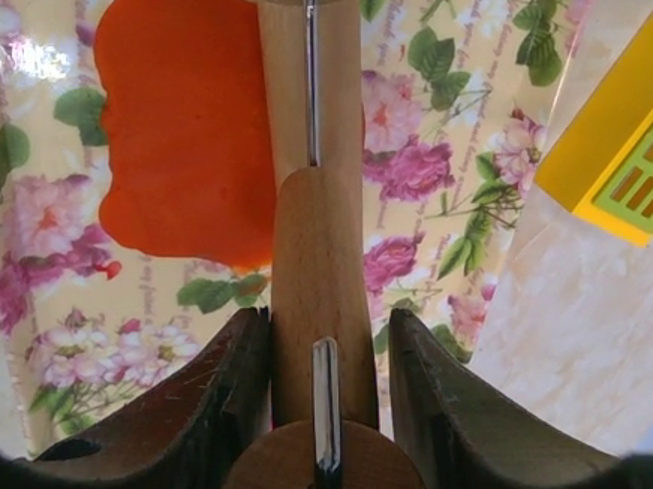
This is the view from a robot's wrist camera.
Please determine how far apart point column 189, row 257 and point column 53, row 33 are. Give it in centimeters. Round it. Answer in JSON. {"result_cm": 9}
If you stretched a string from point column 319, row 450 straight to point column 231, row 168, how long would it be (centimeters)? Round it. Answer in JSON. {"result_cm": 16}
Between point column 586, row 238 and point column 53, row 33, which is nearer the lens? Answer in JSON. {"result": "point column 53, row 33"}
